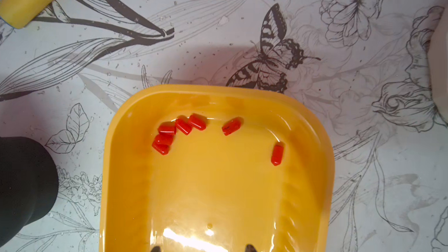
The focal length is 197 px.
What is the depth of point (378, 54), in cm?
17.9
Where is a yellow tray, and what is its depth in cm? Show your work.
Pixel: (109, 187)
Edge pixels: (101, 200), (329, 212)
Span in the image = √((329 − 101)² + (212 − 200)²) = 228 px
Actual span ≈ 16.6 cm
Distance = focal length × actual span ÷ span in the image = 197 × 16.6 ÷ 228 = 14.3 cm
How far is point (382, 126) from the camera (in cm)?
18.3
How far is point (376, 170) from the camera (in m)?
0.186
